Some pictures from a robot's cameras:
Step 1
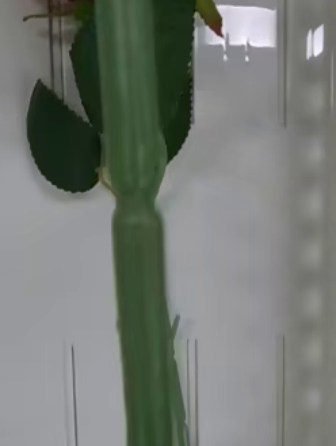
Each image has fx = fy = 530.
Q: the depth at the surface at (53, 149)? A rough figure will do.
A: 24cm
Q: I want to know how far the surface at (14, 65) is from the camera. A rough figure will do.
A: 25cm
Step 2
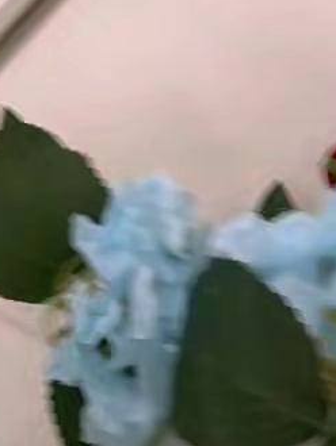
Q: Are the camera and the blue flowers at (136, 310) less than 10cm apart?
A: No
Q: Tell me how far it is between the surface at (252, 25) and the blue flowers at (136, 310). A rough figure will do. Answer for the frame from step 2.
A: 29cm
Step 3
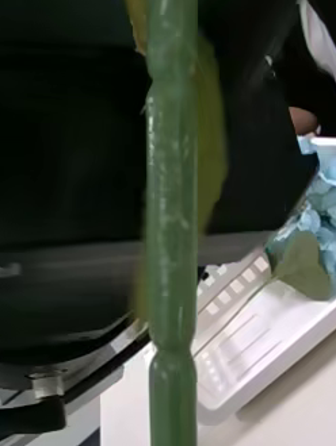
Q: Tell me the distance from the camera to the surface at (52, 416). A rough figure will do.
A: 17cm
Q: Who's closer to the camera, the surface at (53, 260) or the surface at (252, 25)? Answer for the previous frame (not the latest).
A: The surface at (53, 260)
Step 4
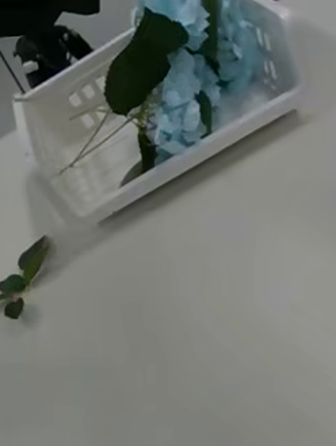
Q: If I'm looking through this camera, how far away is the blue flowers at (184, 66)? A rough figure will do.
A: 71cm
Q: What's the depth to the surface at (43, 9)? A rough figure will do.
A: 38cm
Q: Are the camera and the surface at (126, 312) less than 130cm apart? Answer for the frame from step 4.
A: Yes
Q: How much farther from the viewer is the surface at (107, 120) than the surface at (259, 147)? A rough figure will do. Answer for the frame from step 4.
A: 19cm
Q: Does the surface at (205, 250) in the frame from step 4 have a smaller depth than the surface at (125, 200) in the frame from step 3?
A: No
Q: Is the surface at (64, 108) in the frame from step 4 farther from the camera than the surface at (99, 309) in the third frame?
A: Yes
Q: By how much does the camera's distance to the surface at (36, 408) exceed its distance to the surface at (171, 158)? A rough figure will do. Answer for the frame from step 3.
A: 10cm
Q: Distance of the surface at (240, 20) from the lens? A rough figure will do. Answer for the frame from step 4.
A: 75cm
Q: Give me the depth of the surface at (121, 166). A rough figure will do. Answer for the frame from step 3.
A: 11cm
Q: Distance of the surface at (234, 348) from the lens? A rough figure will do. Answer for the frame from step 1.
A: 26cm
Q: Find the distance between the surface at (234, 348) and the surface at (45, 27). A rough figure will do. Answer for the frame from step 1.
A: 17cm
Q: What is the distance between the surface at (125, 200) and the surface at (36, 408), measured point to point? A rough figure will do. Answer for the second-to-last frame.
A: 9cm
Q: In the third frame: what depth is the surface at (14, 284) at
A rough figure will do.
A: 11cm
